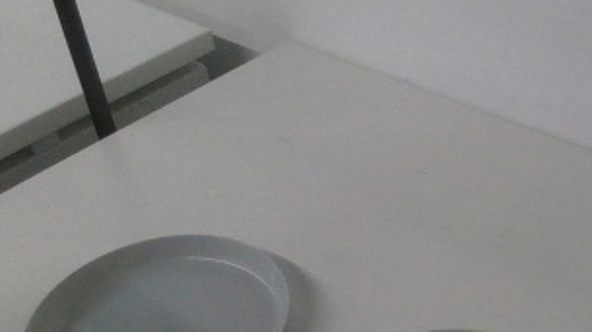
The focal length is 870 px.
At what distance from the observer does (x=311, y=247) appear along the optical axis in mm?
708

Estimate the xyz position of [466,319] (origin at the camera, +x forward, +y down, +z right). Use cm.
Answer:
(61.5, 11.0, 12.2)

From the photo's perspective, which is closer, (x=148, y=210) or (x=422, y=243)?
(x=422, y=243)

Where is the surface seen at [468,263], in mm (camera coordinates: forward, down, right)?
(664, 74, 133)

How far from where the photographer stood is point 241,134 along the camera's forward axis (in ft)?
2.842

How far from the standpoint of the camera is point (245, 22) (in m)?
1.064

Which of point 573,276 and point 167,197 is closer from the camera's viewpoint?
point 573,276

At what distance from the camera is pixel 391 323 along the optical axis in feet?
2.044

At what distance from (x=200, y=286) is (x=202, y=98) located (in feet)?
0.975

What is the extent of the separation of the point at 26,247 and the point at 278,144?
23.7 cm

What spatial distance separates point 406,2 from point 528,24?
14.0 cm

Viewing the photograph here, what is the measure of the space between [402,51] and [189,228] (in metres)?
0.294

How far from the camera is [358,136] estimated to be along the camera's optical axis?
834 millimetres

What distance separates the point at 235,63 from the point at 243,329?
538 millimetres

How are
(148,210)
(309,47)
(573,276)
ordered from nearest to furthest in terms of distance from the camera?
(573,276) < (148,210) < (309,47)

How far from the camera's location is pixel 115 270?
70.6cm

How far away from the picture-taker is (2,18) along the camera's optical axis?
3.766 feet

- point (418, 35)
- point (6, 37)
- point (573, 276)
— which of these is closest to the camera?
point (573, 276)

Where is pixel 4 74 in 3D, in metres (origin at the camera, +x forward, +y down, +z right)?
(1.018, -0.096, -0.312)

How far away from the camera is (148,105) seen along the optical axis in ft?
3.485

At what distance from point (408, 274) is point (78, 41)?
0.402 meters

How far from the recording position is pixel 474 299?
0.630 m

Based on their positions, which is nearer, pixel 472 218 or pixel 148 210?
pixel 472 218
